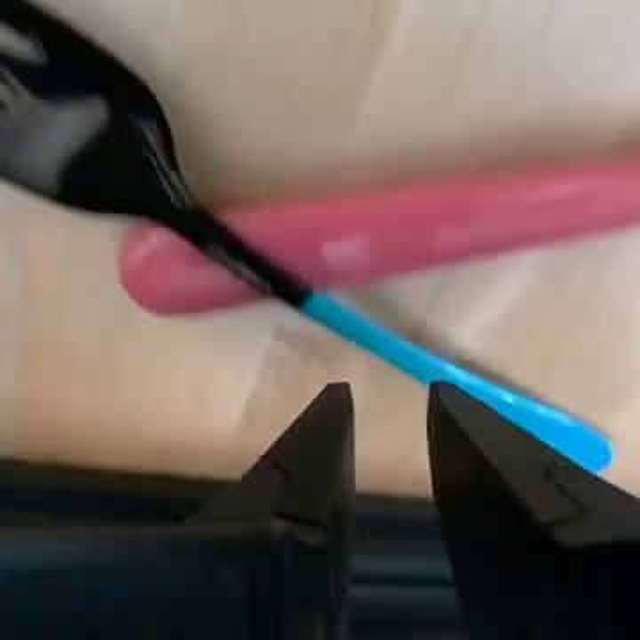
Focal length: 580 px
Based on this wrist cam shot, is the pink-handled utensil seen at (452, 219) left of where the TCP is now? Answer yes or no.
no

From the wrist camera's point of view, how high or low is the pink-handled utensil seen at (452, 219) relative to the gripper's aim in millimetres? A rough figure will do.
up 37mm

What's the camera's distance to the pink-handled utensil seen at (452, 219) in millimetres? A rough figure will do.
approximately 99mm

